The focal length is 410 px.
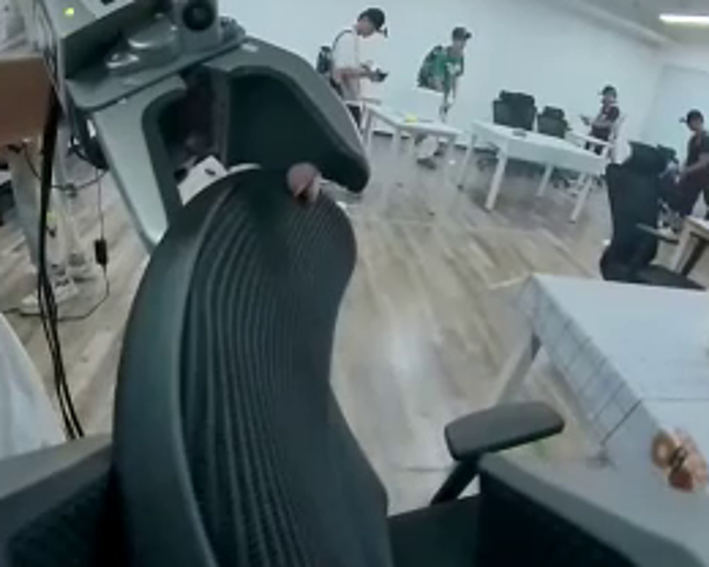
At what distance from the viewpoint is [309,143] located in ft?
0.736

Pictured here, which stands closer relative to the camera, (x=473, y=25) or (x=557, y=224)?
(x=557, y=224)

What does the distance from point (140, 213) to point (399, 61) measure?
5822 mm

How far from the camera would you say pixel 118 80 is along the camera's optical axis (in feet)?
0.551

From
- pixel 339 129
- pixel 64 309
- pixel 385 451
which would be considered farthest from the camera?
pixel 64 309

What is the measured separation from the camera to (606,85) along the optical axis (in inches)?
212.49

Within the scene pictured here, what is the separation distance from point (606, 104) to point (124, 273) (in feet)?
21.212

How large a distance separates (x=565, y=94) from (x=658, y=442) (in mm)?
6280

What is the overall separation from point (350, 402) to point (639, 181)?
1.989 metres

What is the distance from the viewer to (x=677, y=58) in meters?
5.032

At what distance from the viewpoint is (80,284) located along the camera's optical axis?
1.772m

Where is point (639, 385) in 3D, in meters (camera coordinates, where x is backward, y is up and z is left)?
(-0.708, -0.202, -0.545)

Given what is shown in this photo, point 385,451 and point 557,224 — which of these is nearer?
point 385,451

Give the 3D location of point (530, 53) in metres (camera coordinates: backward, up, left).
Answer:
(-5.142, 3.227, -2.574)

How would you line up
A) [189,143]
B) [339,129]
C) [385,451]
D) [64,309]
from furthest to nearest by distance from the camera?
[64,309] → [385,451] → [189,143] → [339,129]

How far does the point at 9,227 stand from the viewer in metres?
2.037

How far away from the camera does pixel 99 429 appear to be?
3.879 ft

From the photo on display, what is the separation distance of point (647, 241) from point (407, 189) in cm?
234.3

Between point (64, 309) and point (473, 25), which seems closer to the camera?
point (64, 309)

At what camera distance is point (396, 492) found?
4.197ft

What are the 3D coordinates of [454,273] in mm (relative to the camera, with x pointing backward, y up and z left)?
(-2613, 57, -639)

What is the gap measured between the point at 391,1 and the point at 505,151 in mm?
2889

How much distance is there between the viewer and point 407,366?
1.797 metres
